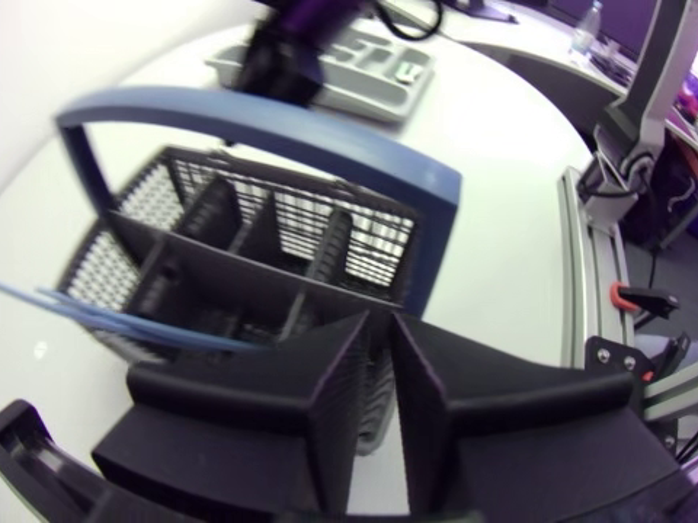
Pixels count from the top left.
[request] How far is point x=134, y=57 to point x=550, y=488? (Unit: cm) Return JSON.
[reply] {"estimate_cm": 87.6}
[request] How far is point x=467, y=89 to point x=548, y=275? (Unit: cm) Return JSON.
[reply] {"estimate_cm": 42.1}
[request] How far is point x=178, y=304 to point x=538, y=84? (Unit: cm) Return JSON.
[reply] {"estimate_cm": 218.9}
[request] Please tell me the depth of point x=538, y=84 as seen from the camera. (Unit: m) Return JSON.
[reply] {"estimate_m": 1.583}
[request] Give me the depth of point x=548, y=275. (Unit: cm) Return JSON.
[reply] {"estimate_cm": 32.7}
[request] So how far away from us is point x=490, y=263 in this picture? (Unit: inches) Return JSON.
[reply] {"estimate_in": 13.0}
